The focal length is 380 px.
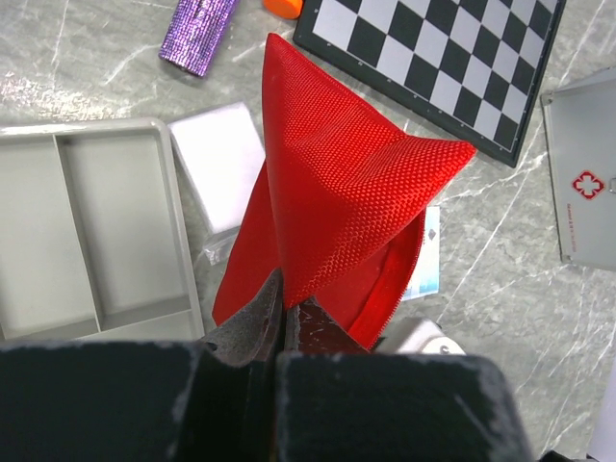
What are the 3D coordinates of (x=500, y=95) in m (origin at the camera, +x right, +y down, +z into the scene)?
(0.224, -0.160, 0.433)

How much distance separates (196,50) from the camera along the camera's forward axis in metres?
0.271

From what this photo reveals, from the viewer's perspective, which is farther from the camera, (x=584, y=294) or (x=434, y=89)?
(x=584, y=294)

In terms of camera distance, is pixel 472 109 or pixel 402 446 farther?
pixel 472 109

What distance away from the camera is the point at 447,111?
0.402 meters

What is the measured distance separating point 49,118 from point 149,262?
12.7 cm

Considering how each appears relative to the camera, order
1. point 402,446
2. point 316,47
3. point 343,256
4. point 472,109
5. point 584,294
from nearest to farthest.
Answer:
point 402,446 → point 343,256 → point 316,47 → point 472,109 → point 584,294

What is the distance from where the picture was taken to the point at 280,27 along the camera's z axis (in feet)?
1.091

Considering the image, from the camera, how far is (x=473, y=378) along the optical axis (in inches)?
1.27

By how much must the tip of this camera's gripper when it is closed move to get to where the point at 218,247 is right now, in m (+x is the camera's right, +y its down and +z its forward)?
(-0.071, -0.005, 0.183)

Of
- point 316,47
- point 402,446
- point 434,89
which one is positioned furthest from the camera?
point 434,89

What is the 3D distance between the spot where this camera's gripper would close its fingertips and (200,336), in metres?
0.189

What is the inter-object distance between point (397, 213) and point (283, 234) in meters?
0.037

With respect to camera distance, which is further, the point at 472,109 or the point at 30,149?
the point at 472,109

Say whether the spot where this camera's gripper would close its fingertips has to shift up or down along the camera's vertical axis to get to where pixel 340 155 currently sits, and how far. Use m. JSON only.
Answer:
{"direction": "up", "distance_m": 0.041}

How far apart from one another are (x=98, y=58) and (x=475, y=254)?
45.1cm

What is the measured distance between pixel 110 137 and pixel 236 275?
177mm

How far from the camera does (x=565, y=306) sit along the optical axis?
22.98 inches

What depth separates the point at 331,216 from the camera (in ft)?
0.340

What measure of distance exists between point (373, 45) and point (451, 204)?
0.671ft

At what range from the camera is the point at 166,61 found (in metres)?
0.297

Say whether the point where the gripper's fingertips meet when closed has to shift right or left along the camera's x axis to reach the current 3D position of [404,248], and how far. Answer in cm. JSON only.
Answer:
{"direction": "right", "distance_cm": 5.2}

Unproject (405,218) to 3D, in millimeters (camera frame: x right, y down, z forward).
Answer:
(26, -4, 97)

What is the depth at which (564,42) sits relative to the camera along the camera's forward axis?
50.2cm

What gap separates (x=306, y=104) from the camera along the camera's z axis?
0.446ft

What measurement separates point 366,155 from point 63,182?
0.256m

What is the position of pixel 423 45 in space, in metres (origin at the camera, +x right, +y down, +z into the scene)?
(0.117, -0.189, 0.377)
